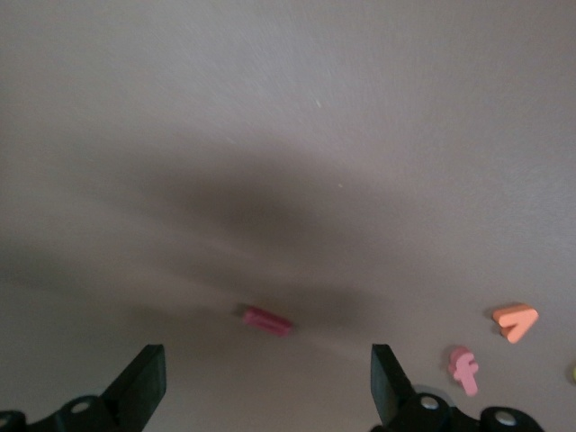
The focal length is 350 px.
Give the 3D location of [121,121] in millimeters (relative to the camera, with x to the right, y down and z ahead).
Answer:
(-85, -50, 174)

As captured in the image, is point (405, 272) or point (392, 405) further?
point (405, 272)

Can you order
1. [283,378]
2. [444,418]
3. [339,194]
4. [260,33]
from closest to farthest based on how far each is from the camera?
[444,418]
[260,33]
[339,194]
[283,378]

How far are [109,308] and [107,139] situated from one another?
9.6 cm

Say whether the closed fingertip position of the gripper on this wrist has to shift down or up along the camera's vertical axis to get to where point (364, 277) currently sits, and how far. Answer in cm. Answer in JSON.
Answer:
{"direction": "up", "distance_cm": 2.8}

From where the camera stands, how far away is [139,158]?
180 mm

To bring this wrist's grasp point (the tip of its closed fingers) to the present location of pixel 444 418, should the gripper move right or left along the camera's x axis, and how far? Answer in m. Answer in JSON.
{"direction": "right", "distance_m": 0.053}

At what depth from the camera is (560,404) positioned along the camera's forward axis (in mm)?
247

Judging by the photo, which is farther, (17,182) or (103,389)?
(103,389)

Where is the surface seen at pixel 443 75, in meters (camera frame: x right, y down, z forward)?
(0.080, -0.076, 0.181)

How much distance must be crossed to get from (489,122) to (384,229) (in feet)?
0.27

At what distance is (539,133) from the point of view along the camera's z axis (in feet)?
0.64

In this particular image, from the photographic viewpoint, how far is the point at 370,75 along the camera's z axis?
17.8 cm

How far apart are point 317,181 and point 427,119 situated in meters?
0.07

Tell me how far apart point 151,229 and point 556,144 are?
0.23m

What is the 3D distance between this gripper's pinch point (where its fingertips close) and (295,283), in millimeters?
50

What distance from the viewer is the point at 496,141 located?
0.633ft

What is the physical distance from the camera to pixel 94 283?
19.5cm

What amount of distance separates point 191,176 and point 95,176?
4.9 cm

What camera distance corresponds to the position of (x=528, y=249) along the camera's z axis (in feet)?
0.70

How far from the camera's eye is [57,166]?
17.7cm

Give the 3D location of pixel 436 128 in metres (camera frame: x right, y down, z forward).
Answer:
(0.079, -0.050, 0.188)

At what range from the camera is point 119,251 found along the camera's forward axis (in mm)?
192

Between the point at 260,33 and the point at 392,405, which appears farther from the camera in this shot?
the point at 260,33

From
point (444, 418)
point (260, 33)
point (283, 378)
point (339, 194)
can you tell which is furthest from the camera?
point (283, 378)

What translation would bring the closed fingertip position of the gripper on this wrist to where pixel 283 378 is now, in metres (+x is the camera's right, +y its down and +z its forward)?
(0.005, 0.039, 0.058)

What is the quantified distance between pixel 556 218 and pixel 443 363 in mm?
115
